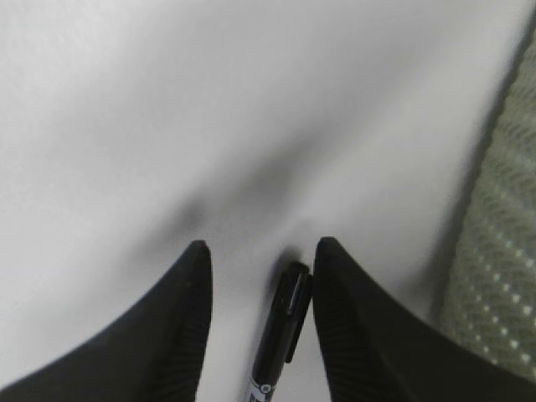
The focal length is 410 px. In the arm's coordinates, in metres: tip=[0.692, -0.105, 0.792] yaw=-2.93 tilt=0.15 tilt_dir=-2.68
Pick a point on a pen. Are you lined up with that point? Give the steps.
Pen: pixel (289, 307)
Where the gripper would land: (256, 239)
Offset right in the image ≈ 0.010 m
Offset up in the image ≈ -0.024 m
Image right, in the arm's axes = (cos(yaw), sin(yaw)) = (cos(-2.93), sin(-2.93)) = (-0.978, -0.210)
Image up, in the arm's axes = (-sin(yaw), cos(yaw)) = (0.210, -0.978)
Move = offset right × image right + offset up × image up = 0.010 × (-0.978, -0.210) + (-0.024) × (0.210, -0.978) = (-0.015, 0.021) m
New position = tip + move = (0.692, -0.105) + (-0.015, 0.021) = (0.677, -0.084) m
Length of the move = √((-0.015)² + 0.021²) = 0.026 m
Lined up (within 0.02 m)? 0.026 ≥ 0.02, so no
